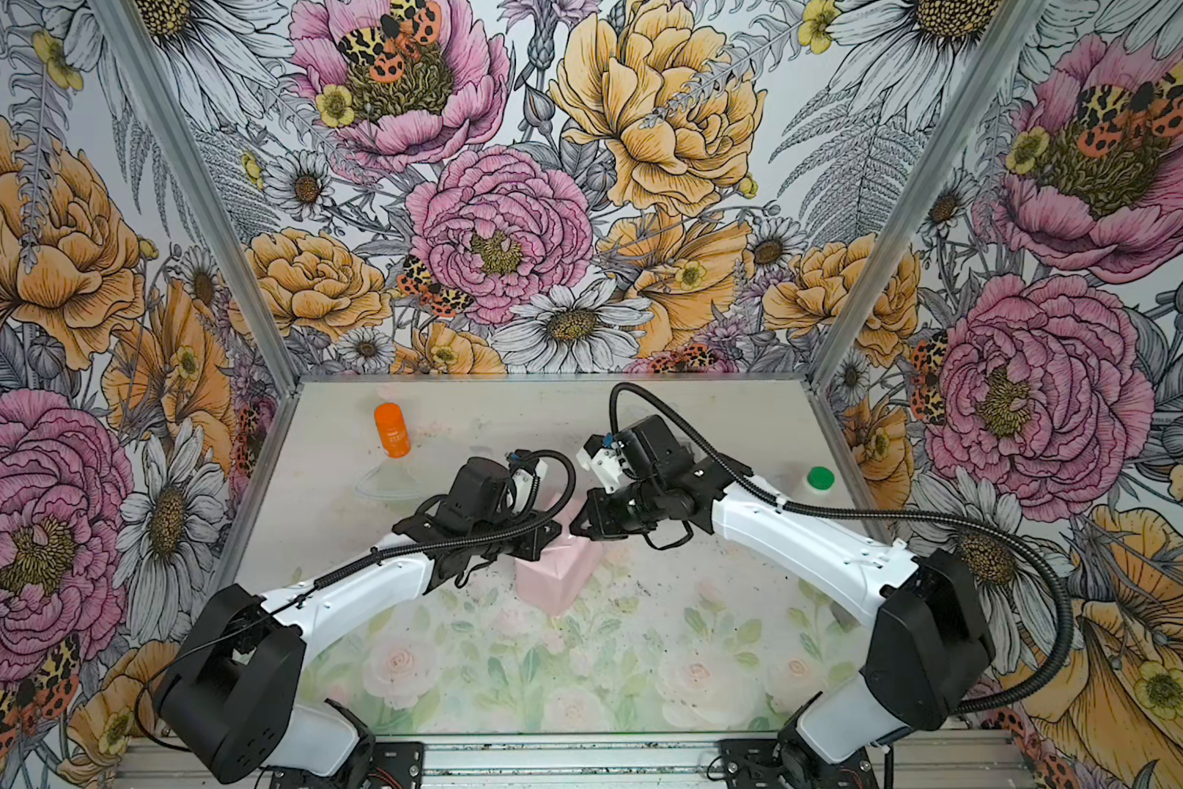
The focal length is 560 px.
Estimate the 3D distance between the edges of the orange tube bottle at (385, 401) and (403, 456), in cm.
11.6
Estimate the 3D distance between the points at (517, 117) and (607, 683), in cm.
88.3
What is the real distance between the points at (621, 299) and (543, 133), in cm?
36.0
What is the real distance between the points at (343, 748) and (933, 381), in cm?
103.9
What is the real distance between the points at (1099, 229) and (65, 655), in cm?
134.9
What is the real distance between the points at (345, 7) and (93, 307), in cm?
53.0
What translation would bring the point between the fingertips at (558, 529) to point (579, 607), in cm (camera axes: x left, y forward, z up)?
-3.6, 6.0, -13.8
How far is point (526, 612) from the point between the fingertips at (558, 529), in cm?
16.1
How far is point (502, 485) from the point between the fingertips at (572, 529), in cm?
18.8
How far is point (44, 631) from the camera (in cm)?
64.5
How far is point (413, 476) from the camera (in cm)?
107.2
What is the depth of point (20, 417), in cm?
61.6
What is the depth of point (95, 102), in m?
0.741
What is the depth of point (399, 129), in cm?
89.0
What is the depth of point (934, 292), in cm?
93.8
